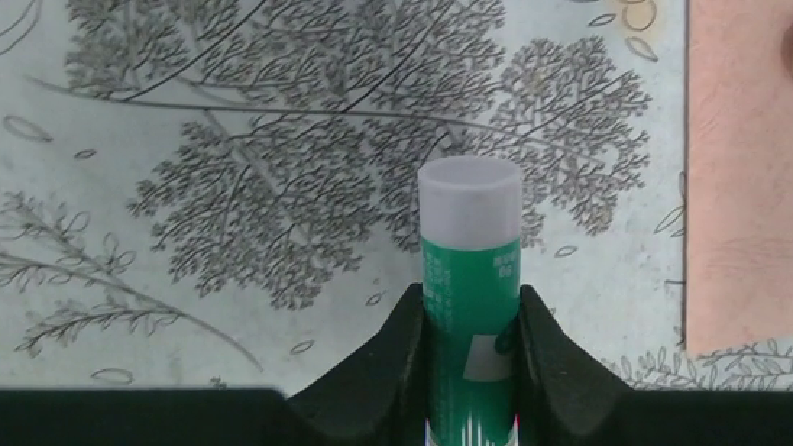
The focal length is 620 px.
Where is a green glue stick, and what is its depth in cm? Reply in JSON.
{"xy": [469, 187], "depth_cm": 10.9}
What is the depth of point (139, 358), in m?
0.147
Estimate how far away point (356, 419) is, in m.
0.070
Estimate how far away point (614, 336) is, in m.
0.174
